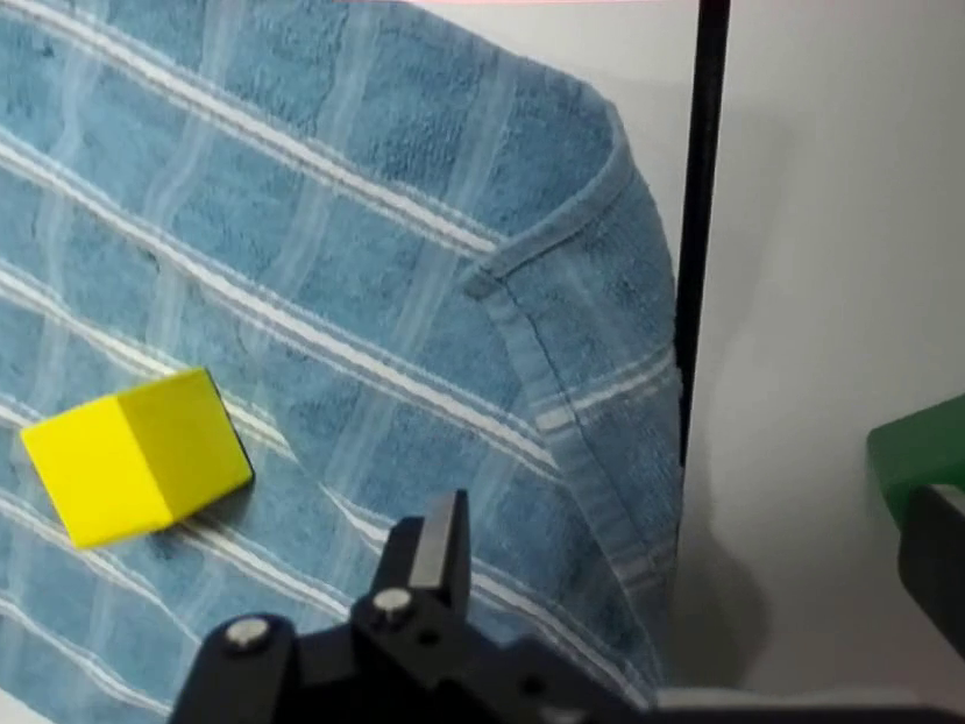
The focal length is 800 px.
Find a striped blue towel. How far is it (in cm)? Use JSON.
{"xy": [285, 193], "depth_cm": 27.9}
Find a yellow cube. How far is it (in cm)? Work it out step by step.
Position in the image: (141, 458)
Edges: (111, 396), (167, 525)
Span in the image = sqrt((167 - 111)^2 + (525 - 396)^2) = 141 px
True span ≈ 4.8 cm
Distance = focal length * true span / span in the image = 800 * 4.8 / 141 = 27.2 cm
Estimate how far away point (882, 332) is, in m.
0.23
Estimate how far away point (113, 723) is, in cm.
39.7
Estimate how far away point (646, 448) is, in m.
0.26
